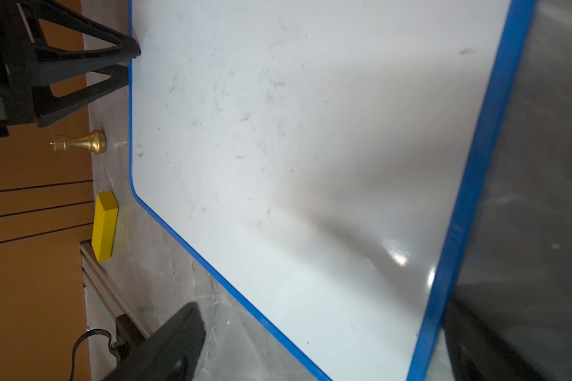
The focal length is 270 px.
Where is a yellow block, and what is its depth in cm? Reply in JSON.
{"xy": [106, 208], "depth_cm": 32.1}
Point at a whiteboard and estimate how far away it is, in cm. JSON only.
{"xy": [333, 46], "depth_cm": 11.7}
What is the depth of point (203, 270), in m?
0.210
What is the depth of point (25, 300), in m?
0.437
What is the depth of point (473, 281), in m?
0.094
